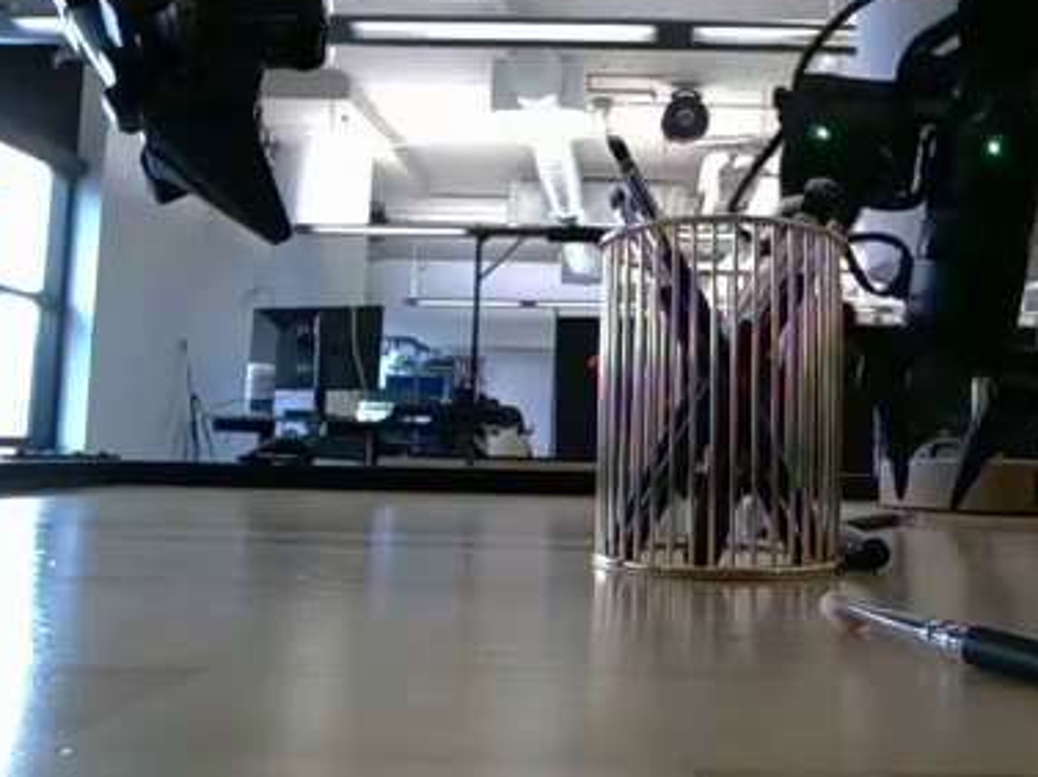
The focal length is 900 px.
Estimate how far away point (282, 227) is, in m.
0.43
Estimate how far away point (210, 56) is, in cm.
41.1
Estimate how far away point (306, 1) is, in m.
0.45
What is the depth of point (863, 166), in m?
0.46
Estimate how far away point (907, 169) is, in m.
0.46
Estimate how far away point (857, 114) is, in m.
0.46
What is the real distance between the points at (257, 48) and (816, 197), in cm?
30.1
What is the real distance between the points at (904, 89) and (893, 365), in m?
0.14
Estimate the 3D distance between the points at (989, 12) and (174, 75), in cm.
37.6
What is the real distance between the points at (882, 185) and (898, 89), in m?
0.06
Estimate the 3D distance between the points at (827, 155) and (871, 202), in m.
0.04
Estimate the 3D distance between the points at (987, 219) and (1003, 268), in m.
0.03
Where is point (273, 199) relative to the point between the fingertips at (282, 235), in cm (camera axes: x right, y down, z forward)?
-0.2, -1.6, -0.5
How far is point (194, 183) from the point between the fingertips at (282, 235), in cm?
4.8
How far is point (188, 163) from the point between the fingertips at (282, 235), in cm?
5.1
